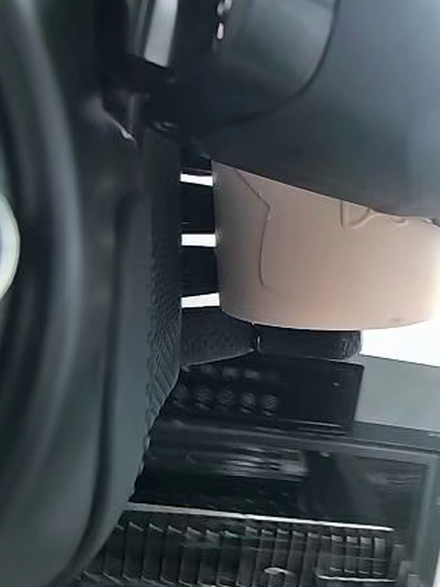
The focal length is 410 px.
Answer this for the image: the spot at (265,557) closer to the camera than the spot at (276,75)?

no

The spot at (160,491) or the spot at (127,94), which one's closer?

the spot at (127,94)

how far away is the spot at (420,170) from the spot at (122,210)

approx. 54 mm

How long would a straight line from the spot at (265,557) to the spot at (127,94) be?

approx. 558 mm

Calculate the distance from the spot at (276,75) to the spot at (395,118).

approx. 23 mm

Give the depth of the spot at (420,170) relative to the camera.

approx. 72 mm

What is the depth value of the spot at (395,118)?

approx. 66 mm

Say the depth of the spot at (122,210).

approx. 62 mm

